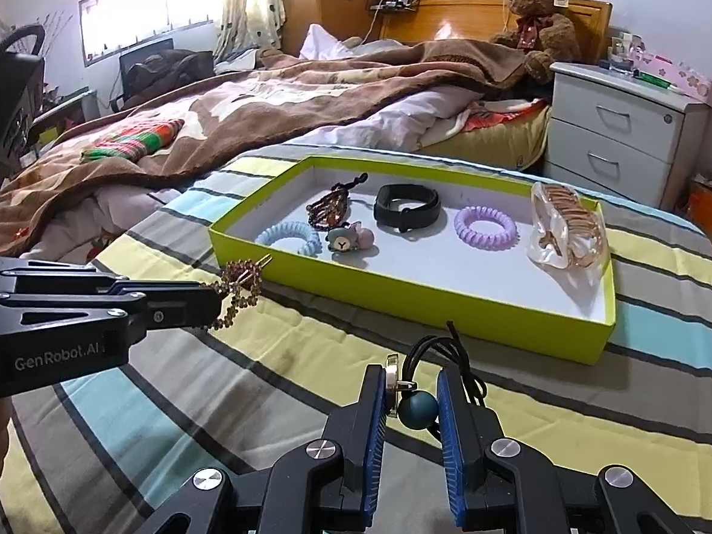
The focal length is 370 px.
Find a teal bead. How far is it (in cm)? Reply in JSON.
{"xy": [416, 408], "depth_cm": 11.1}
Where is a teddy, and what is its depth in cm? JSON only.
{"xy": [543, 33], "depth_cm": 90.3}
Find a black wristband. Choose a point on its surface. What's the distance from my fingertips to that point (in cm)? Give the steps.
Where the fingertips would meet: pixel (411, 387), depth ≈ 12.9 cm
Black wristband: pixel (406, 218), depth ≈ 28.0 cm
Ahead = object depth - fingertip depth = 28.0 - 12.9 = 15.1 cm
Right of the fingertips ≈ -0.3 cm
Down from the fingertips ≈ -8.7 cm
Straight-line distance = √(ahead² + right² + down²) = √(15.1² + (-0.3)² + (-8.7)²) = 17.4 cm
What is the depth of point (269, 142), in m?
0.64
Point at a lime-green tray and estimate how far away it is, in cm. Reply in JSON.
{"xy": [500, 321], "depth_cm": 19.3}
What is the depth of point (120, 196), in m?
0.48
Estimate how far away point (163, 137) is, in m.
0.72
